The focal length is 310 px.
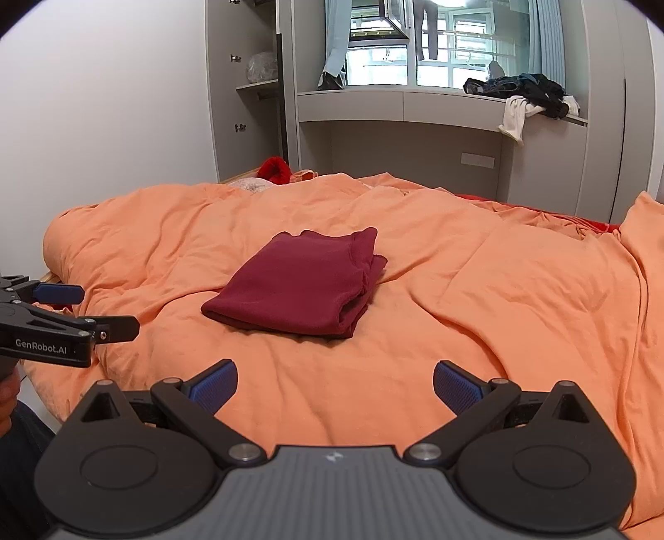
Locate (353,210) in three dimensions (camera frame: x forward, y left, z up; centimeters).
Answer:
(72.3, -4.1, 18.2)

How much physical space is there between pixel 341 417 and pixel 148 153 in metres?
1.870

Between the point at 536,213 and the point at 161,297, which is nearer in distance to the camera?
the point at 161,297

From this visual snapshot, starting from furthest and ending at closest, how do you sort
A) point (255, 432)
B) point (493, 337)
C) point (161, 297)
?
point (161, 297), point (493, 337), point (255, 432)

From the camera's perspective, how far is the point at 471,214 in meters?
0.675

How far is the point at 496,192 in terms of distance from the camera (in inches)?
79.62

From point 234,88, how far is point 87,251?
1985mm

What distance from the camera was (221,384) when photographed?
0.349 feet

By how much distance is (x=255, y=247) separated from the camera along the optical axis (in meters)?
0.612

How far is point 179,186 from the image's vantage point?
2.953 feet

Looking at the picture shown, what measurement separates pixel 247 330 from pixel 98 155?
1565 millimetres

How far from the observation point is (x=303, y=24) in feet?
5.013

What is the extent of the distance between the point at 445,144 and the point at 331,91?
0.934 metres

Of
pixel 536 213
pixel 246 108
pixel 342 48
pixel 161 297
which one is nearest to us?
pixel 161 297

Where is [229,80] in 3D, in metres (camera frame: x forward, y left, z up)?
(1.792, 0.799, 1.528)

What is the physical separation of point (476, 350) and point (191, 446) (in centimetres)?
29.2

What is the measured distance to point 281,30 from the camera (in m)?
1.365

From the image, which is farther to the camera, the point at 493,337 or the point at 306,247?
the point at 306,247

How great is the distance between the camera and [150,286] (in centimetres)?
51.0

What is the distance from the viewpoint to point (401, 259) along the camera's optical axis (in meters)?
0.522

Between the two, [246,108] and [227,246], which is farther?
[246,108]

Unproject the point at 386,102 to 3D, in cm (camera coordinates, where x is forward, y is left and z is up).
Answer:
(159.0, -30.1, 110.5)

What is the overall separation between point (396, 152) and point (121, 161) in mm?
1908
